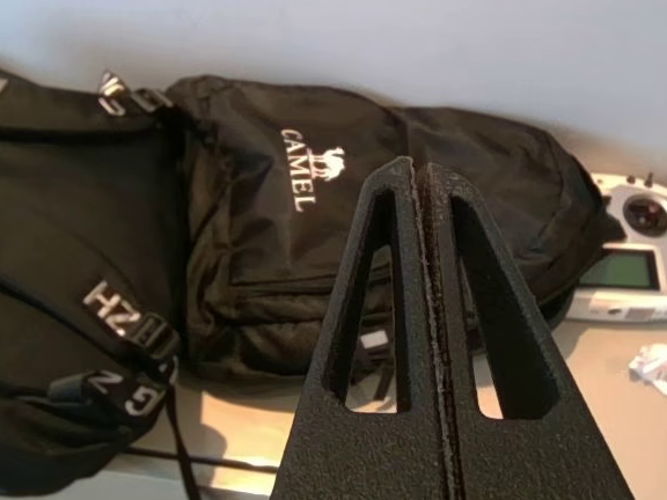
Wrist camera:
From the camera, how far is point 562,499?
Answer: It's about 3.1 in away.
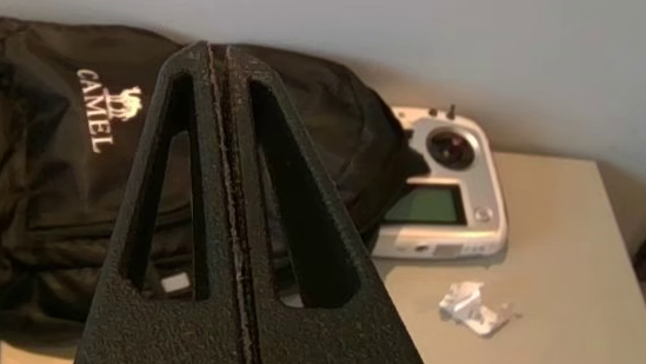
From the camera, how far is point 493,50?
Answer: It's about 30.9 in away.
